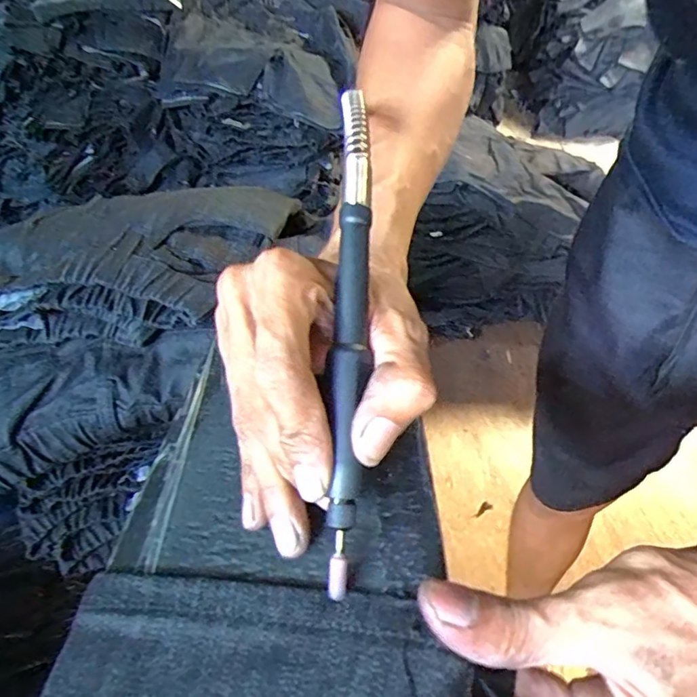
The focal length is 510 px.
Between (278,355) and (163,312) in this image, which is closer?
(278,355)

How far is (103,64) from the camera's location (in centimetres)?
125.7

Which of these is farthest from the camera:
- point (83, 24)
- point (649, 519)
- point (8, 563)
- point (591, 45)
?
point (591, 45)

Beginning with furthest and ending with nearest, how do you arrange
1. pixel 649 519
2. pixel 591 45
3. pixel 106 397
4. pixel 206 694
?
pixel 591 45, pixel 649 519, pixel 106 397, pixel 206 694

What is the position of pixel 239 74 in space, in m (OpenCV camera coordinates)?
(-0.242, -0.609, 1.131)

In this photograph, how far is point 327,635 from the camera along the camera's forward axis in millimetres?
178

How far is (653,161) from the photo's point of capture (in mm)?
379

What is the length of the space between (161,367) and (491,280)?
1.132 m

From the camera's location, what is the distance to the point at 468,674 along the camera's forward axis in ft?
0.546

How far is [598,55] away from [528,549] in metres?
2.373

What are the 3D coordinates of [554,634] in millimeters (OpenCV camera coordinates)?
(68, 94, 166)

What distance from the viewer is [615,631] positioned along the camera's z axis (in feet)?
0.525

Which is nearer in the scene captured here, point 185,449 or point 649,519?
point 185,449

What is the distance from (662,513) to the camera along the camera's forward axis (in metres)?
1.085

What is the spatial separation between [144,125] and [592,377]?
1218 mm

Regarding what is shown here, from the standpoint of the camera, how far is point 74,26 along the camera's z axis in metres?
1.239

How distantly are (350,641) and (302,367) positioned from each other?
9.6cm

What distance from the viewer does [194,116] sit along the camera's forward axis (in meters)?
1.190

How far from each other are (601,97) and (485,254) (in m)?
1.559

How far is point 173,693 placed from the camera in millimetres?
172

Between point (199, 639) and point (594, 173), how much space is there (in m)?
1.685

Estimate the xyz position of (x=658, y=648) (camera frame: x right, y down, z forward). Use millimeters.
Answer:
(95, 92, 156)

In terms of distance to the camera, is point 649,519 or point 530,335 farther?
point 530,335
